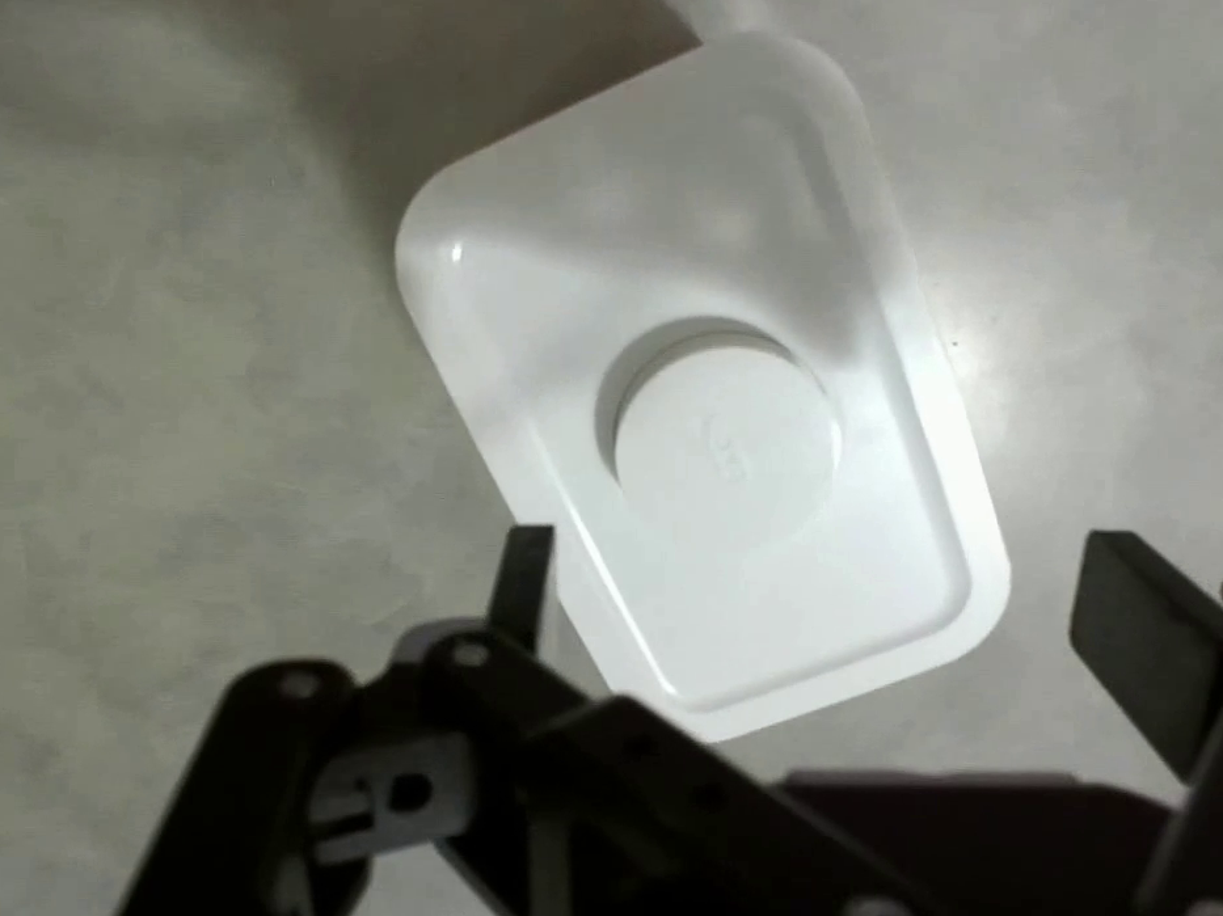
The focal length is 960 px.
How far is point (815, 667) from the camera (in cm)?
25.0
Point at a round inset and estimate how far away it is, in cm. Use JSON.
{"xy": [728, 439], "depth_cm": 22.2}
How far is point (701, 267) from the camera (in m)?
0.213
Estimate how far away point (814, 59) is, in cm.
19.3
